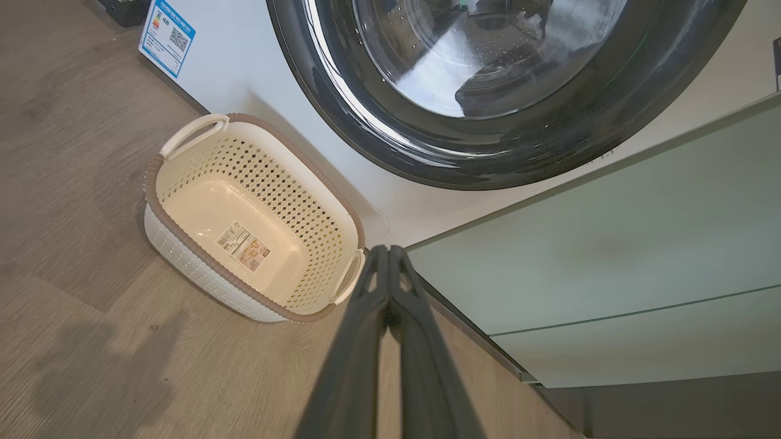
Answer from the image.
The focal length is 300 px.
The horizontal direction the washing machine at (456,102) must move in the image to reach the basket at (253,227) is left.
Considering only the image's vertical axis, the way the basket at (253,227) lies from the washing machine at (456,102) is down.
